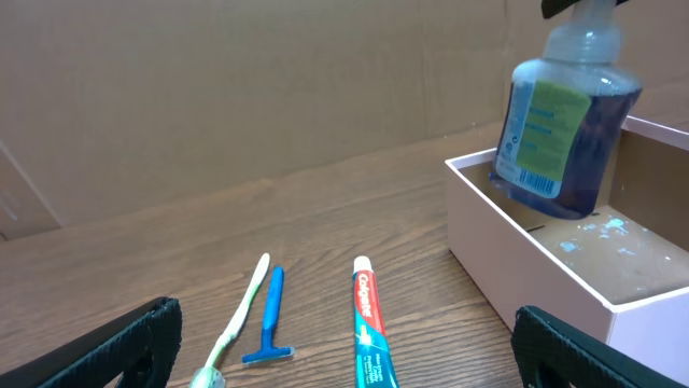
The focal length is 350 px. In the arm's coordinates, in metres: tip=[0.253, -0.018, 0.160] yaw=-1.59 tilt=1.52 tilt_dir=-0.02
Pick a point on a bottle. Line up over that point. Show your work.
Bottle: pixel (573, 93)
Where the gripper would land: below the picture
Gap right in the picture ~ 0.148 m
Gap up in the picture ~ 0.156 m
Picture right, in the arm's axes = (cos(yaw), sin(yaw)) = (cos(-1.59), sin(-1.59)) = (-0.019, -1.000)
Picture up, in the arm's axes = (-sin(yaw), cos(yaw)) = (1.000, -0.019)
Move = gap right * picture right + gap up * picture up = 0.148 * (-0.019, -1.000) + 0.156 * (1.000, -0.019) = (0.153, -0.151) m
New position = tip + move = (0.253, -0.018) + (0.153, -0.151) = (0.406, -0.169) m
Distance to move = sqrt(0.153**2 + (-0.151)**2) = 0.215 m
Lined up before the move (within 0.02 m)? 0.215 >= 0.02, so no
